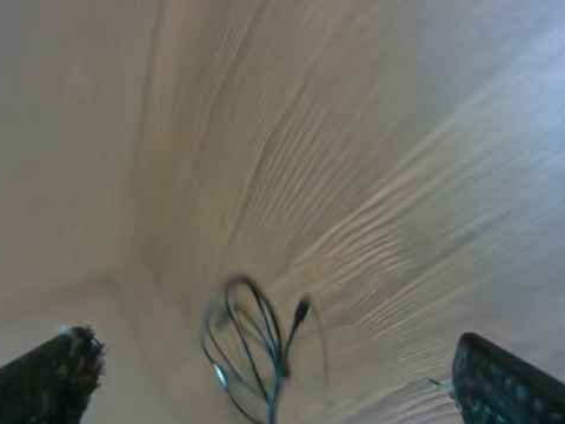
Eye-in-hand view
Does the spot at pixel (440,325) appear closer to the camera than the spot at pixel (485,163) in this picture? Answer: no
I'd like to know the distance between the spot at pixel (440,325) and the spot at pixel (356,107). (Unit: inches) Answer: 7.8 inches or so.
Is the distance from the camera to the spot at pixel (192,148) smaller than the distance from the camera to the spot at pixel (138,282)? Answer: yes
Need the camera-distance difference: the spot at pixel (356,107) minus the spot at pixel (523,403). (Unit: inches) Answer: 9.8 inches more distance.
